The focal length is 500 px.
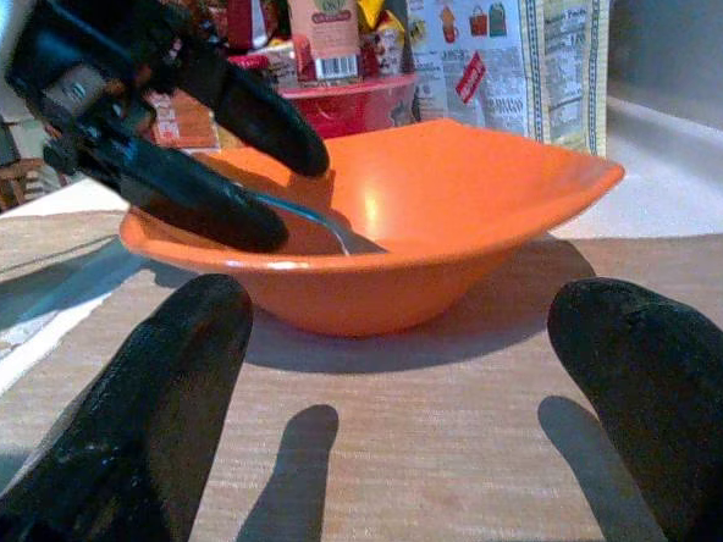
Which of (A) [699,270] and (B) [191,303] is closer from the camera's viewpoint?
(B) [191,303]

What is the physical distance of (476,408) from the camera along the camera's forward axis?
0.15m

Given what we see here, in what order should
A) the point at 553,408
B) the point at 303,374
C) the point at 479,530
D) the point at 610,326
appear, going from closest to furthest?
the point at 610,326
the point at 479,530
the point at 553,408
the point at 303,374

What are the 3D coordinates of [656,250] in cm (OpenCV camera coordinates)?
(14.4, -1.0, 23.9)

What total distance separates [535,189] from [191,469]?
0.624 feet

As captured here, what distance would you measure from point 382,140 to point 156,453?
229 mm

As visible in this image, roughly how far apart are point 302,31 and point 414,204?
0.581 ft

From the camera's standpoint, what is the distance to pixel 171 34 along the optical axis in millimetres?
203

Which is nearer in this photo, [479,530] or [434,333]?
[479,530]

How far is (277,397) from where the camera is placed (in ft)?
0.54

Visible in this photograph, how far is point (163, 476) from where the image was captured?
0.06 meters

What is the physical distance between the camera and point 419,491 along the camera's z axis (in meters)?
0.13

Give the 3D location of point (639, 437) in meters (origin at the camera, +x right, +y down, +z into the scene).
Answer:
(0.044, 0.026, 0.077)

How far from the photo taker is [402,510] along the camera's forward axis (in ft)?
0.40

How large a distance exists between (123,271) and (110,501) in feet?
0.83

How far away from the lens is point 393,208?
0.26 meters

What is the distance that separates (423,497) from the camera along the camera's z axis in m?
0.12

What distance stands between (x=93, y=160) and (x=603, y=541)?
18.9 cm

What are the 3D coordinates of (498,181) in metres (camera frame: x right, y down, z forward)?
(0.066, -0.043, 0.236)

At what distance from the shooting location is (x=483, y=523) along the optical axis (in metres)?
0.12

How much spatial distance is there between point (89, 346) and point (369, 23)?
0.35 m

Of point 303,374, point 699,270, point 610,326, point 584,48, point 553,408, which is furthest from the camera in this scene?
point 584,48

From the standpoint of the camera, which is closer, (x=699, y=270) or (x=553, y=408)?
(x=553, y=408)
